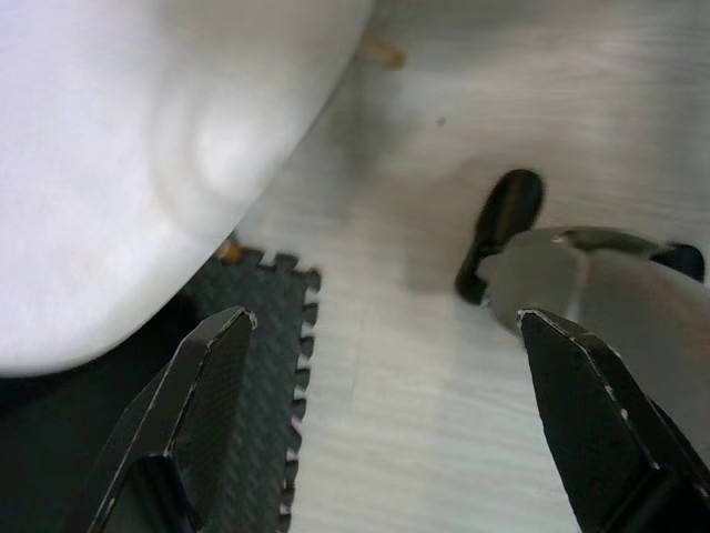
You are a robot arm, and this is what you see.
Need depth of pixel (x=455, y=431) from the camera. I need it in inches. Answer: 26 in
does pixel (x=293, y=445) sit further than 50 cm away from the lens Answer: Yep
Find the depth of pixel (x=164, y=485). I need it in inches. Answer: 3 in
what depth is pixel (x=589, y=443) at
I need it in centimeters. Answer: 8 cm
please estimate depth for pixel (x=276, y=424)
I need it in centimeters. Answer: 68 cm
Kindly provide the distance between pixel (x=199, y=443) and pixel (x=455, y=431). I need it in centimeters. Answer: 64 cm
